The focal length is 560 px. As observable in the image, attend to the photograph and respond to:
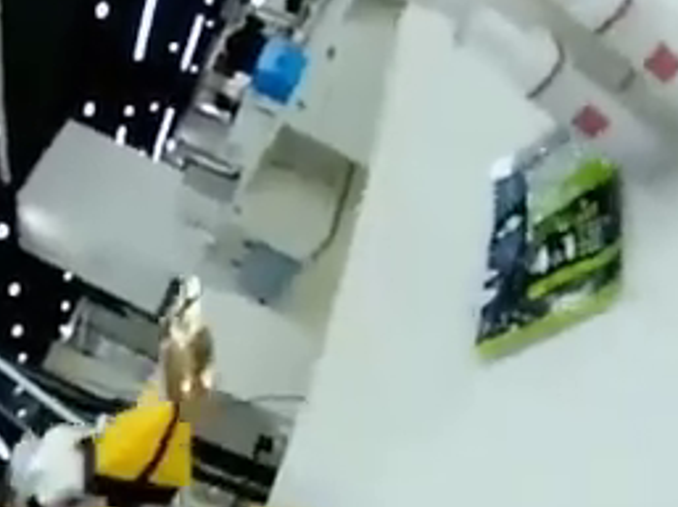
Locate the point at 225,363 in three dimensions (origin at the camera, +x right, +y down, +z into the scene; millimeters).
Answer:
(-413, 408, 1995)

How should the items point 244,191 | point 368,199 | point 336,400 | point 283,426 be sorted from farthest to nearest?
point 244,191
point 283,426
point 368,199
point 336,400

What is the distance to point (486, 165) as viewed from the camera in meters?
0.438

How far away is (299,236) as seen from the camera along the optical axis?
380.3 cm

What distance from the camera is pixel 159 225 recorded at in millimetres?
4452

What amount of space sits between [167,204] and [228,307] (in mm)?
2737

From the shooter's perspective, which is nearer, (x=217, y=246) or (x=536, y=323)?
(x=536, y=323)

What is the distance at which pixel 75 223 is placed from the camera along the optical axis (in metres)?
4.229

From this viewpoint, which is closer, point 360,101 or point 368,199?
point 368,199

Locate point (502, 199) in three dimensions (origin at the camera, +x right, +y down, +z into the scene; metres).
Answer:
(0.118, -0.038, 0.381)

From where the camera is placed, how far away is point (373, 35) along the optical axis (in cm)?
255.4

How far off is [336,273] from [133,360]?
2890 mm

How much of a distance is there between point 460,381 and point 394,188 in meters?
0.345

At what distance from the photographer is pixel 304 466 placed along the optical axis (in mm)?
482

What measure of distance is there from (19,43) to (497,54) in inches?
166.18

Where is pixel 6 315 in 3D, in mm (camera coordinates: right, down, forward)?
(-3619, 692, 5263)

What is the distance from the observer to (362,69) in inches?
105.09

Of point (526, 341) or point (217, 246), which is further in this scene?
point (217, 246)

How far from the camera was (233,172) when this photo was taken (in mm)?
4100

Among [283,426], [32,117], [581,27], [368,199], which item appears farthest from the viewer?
[32,117]

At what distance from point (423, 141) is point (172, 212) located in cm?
420.5

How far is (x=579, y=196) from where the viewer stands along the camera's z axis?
11.57 inches

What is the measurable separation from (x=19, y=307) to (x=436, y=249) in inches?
237.15
